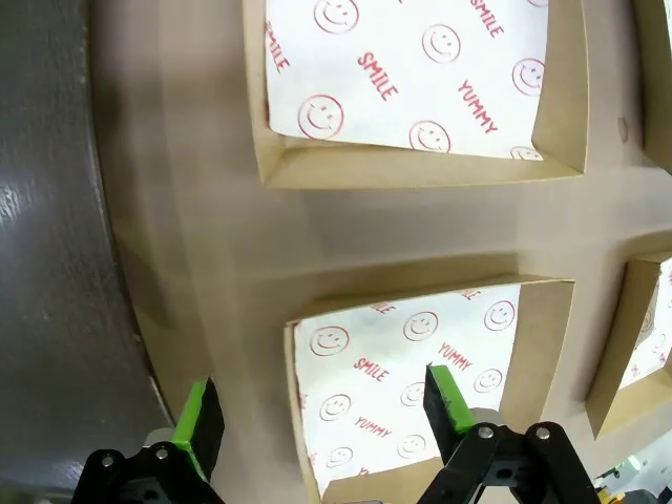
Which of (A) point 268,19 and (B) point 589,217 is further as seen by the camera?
(B) point 589,217

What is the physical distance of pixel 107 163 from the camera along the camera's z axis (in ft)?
0.459

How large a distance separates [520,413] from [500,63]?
0.632ft

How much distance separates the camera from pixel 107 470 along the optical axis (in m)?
0.076

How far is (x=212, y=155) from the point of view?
0.146 m

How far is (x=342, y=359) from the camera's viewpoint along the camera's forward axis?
184mm

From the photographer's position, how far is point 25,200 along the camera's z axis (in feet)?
0.437

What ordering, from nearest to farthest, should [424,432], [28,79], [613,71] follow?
[28,79] → [613,71] → [424,432]

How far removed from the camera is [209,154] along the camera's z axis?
14.6cm

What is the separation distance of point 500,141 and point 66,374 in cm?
24.8

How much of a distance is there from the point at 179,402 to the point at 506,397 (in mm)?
194

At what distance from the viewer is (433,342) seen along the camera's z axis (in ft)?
0.627

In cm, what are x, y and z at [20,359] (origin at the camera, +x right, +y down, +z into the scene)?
(-17.4, 5.6, 15.9)

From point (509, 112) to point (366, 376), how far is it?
14.7cm

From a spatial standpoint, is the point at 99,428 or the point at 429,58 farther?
the point at 99,428

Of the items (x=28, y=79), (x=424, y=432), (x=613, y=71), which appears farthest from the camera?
(x=424, y=432)

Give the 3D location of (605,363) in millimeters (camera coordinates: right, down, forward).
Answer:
(197, 75, 215)

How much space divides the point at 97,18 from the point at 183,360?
16.7cm

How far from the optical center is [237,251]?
0.529 ft

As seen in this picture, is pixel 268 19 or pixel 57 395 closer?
pixel 268 19

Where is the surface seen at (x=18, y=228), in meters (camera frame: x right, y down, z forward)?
(-0.146, -0.015, 0.136)

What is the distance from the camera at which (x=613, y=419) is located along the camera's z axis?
22.5cm

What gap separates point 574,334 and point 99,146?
0.284 meters
